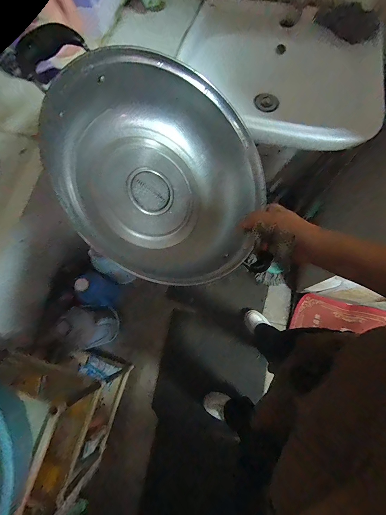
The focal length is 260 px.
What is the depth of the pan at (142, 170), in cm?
33.9
